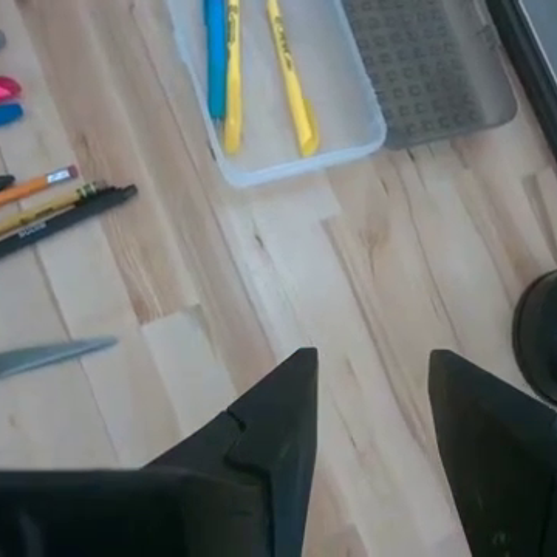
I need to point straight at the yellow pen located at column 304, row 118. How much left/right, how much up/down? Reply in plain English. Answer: To center the yellow pen located at column 304, row 118 on the tool axis, the gripper moves 31 mm left and 37 mm up.
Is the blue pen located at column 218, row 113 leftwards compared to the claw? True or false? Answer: True
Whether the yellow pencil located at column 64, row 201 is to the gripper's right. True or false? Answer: False
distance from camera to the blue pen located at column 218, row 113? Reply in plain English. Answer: The blue pen located at column 218, row 113 appears at a camera distance of 383 mm.
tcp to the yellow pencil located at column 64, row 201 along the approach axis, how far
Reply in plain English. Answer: The axial distance from the jaws to the yellow pencil located at column 64, row 201 is 251 mm.
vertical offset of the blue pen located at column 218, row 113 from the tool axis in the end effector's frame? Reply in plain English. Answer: The up/down move of the end effector in its own frame that lines it up with the blue pen located at column 218, row 113 is 41 mm up.
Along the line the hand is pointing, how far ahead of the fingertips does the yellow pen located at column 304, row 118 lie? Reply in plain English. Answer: For the fingertips to be even with the yellow pen located at column 304, row 118, the arm must advance 324 mm.
